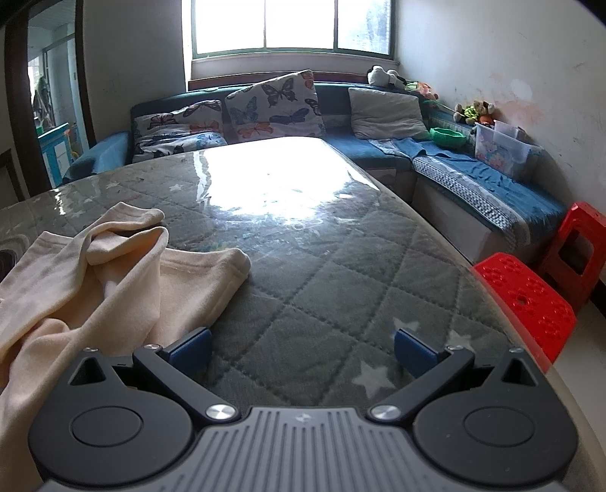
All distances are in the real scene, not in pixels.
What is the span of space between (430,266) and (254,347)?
149 millimetres

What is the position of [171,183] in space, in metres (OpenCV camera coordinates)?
(-0.184, -0.113, 0.349)

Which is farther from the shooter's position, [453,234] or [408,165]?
[408,165]

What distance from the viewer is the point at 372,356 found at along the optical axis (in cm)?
15.2

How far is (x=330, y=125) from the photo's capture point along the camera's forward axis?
186.1cm

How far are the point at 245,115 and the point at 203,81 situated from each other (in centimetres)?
66.8

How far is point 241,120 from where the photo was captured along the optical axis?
162.3 centimetres

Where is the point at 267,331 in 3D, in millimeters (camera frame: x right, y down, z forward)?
(-22, 40, 166)

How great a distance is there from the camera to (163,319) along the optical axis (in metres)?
0.162

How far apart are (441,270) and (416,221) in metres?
0.074

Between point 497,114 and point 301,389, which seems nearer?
point 301,389

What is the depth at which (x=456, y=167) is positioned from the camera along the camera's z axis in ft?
4.346

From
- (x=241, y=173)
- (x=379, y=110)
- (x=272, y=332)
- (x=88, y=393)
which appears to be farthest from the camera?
(x=379, y=110)

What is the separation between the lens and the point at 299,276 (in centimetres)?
20.4

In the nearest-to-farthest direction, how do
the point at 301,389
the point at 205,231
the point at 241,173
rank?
the point at 301,389
the point at 205,231
the point at 241,173

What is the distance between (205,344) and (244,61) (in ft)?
8.871

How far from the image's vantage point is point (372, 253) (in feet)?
0.739

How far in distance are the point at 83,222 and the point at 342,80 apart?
8.101 feet

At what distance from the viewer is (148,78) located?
56.33 inches

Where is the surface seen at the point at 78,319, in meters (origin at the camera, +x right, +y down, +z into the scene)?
(-0.163, 0.040, 0.153)

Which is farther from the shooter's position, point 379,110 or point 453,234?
point 379,110

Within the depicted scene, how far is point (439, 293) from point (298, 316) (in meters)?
0.104

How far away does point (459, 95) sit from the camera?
67.33 inches
